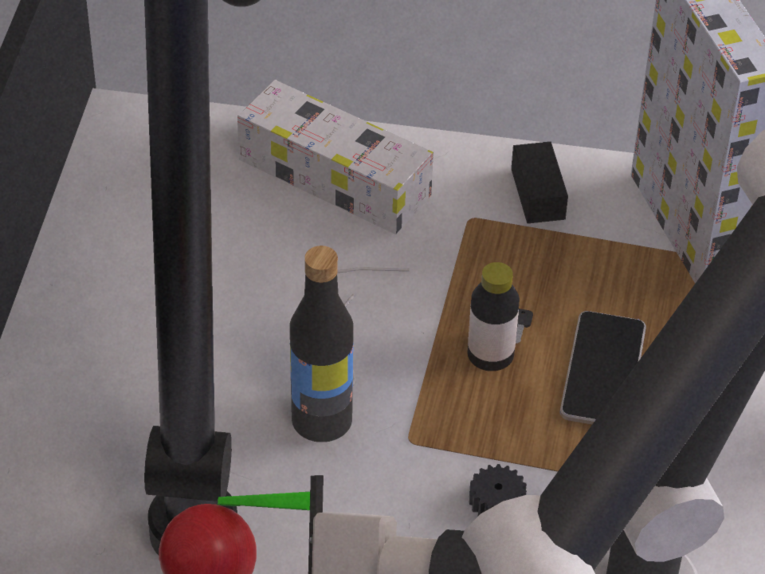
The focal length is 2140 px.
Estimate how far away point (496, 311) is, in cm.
209.0
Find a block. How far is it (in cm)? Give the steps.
Pixel: (539, 182)
Edges: (517, 188), (561, 176)
Size in pixels = sqrt((561 - 517)^2 + (188 - 176)^2) = 46 px
Physical size: about 4.9 cm
Depth = focal length * physical size / size in pixels = 2140 * 4.9 / 46 = 228.0 cm
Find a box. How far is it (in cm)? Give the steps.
Pixel: (335, 156)
Edges: (242, 112), (427, 199)
Size in pixels = sqrt((427 - 242)^2 + (199 - 112)^2) = 204 px
Physical size: about 22.1 cm
Depth = focal length * physical size / size in pixels = 2140 * 22.1 / 204 = 231.8 cm
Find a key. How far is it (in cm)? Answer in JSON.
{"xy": [523, 323], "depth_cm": 219.2}
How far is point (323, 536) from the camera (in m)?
1.631
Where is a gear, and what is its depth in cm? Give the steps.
Pixel: (495, 487)
Edges: (469, 496), (517, 475)
Size in pixels = sqrt((517 - 469)^2 + (496 - 475)^2) = 52 px
Physical size: about 5.1 cm
Depth = focal length * physical size / size in pixels = 2140 * 5.1 / 52 = 209.9 cm
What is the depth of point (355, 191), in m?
2.273
